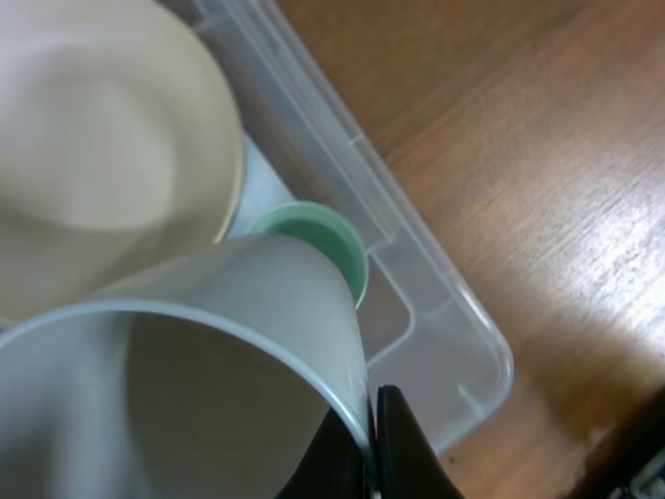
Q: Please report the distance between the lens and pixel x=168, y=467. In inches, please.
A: 5.2 in, roughly.
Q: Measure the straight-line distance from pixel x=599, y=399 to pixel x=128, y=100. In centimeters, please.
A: Around 43.8 cm.
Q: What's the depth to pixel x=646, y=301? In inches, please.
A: It's roughly 14.5 in from the lens.
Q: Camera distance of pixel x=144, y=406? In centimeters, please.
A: Depth: 13.5 cm.
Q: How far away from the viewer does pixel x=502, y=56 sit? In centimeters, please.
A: The camera is 35.6 cm from pixel x=502, y=56.
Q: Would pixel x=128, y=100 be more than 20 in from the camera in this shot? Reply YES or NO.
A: NO.
